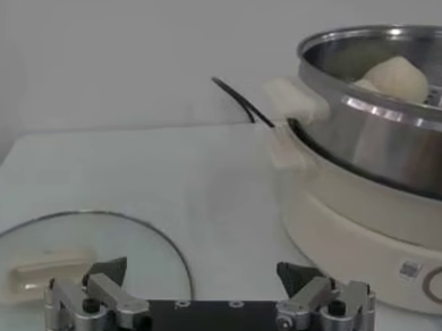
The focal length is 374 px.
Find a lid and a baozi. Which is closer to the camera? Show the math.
Lid: pixel (35, 289), depth ~ 36.2 cm
Baozi: pixel (396, 77), depth ~ 42.2 cm
Compare the depths: 36.2 < 42.2
Answer: lid
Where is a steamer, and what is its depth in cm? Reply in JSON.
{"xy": [420, 138], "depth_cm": 29.7}
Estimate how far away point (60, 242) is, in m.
0.461
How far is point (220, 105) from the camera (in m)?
0.717
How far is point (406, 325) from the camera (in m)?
0.377
